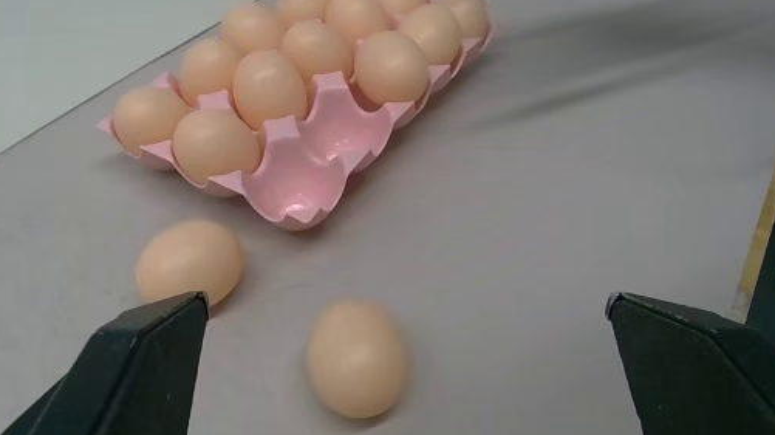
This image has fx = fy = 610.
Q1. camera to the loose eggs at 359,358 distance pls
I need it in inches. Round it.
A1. 8

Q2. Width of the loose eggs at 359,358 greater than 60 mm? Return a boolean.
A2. False

